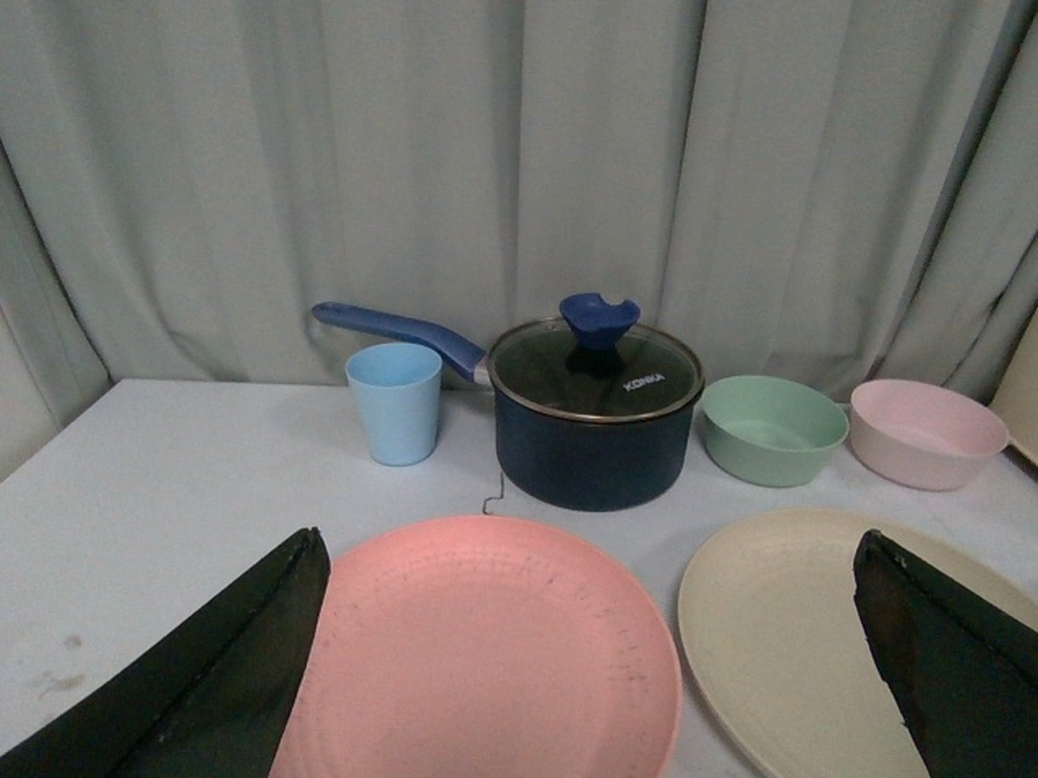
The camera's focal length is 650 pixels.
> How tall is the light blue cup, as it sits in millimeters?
85
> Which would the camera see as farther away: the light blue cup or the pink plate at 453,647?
light blue cup
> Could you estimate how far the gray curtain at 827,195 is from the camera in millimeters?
521
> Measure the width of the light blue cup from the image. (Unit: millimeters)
64
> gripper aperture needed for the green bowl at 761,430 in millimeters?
114
